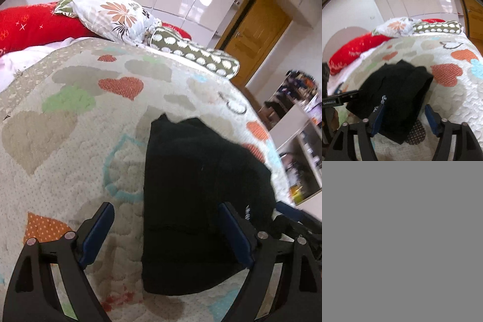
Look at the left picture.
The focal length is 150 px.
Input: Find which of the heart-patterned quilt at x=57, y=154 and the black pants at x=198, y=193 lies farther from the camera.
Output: The heart-patterned quilt
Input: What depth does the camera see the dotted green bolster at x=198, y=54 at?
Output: About 490 mm
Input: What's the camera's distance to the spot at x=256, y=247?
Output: About 59 mm
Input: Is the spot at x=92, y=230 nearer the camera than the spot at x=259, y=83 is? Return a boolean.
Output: True
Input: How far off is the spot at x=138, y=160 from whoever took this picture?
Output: About 183 mm
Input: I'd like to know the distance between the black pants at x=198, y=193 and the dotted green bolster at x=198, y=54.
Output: About 593 mm
